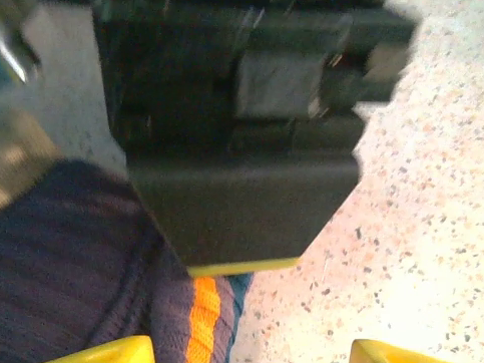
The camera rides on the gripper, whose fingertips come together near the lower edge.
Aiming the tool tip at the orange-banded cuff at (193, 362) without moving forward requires 1.6 cm left and 1.3 cm down.
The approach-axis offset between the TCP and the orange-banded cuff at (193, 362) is 1.1 cm.
